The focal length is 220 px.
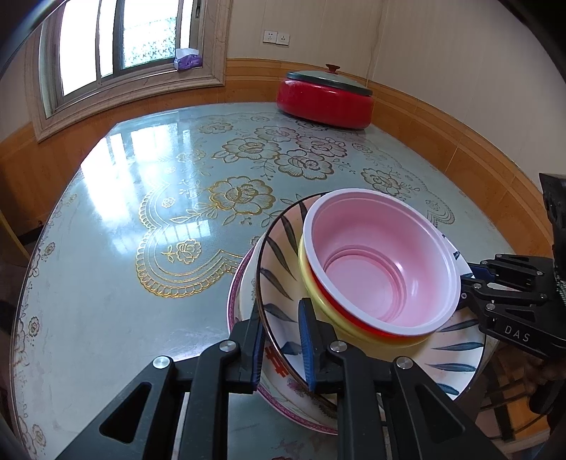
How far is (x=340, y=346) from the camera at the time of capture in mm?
76

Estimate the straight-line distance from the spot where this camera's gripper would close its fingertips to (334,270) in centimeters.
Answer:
5.2

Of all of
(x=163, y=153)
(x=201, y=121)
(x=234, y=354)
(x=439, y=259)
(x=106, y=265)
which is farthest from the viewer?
(x=201, y=121)

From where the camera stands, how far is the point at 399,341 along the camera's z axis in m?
0.091

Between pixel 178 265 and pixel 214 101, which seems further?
pixel 214 101

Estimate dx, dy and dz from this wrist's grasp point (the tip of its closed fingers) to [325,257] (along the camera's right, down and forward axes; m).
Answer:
(0.032, -0.027, 0.026)

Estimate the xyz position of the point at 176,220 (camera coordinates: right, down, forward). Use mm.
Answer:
(-129, -33, 244)

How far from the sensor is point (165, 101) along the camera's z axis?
0.967 meters

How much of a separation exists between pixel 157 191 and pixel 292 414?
1.044 feet

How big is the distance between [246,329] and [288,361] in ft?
0.079

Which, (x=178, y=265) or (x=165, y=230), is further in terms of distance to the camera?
(x=165, y=230)

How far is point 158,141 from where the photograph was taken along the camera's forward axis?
1.319ft

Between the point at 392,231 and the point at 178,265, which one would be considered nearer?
the point at 392,231

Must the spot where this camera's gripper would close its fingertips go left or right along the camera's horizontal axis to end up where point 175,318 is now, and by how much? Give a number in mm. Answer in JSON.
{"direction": "left", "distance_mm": 93}

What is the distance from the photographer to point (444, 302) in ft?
0.349

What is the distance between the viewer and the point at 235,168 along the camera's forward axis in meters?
0.335

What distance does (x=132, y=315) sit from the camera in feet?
0.526

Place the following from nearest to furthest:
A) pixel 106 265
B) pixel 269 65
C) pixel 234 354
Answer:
1. pixel 234 354
2. pixel 106 265
3. pixel 269 65

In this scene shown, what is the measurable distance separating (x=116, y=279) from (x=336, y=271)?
21.7 cm

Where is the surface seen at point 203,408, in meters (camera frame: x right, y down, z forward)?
(-0.022, 0.046, 0.046)

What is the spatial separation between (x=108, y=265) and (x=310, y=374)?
24.0 cm

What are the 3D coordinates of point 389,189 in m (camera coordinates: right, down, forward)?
(0.200, -0.106, 0.360)

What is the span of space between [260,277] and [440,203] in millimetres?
451

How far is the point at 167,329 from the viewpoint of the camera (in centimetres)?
15.9

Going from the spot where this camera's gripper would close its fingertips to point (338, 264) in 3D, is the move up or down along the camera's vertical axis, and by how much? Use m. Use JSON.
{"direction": "up", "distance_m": 0.021}

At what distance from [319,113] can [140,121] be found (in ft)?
1.924

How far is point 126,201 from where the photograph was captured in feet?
0.847
